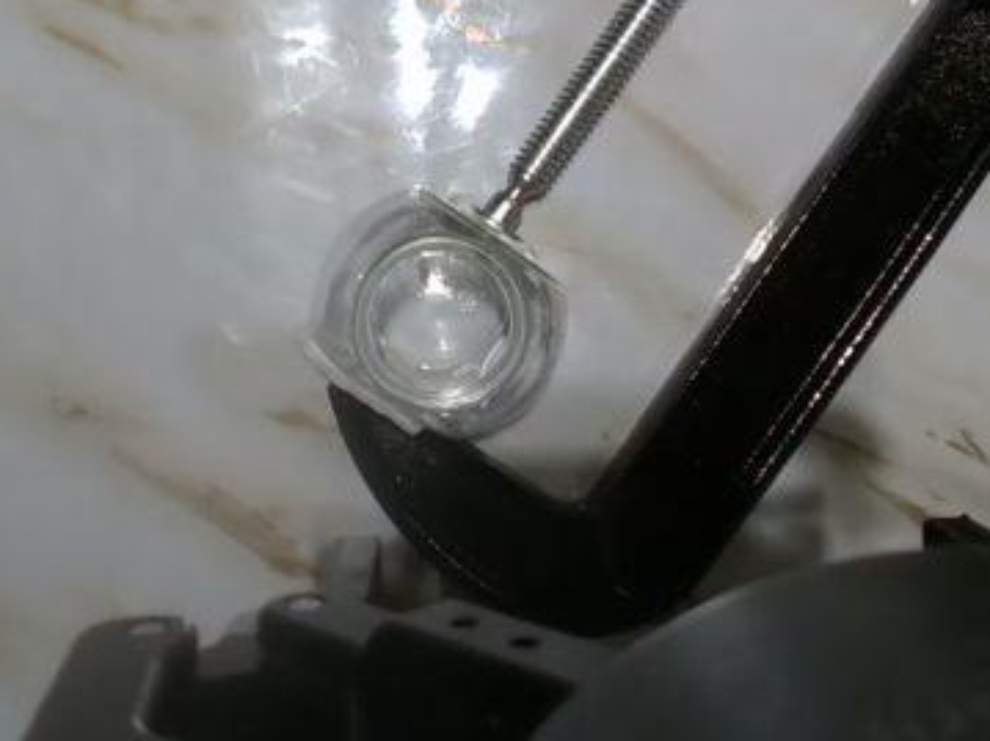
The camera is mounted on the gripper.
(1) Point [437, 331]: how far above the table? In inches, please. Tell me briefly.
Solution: Its height is 0.0 inches.
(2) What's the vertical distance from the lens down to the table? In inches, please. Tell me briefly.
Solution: The camera is at 16.7 inches.
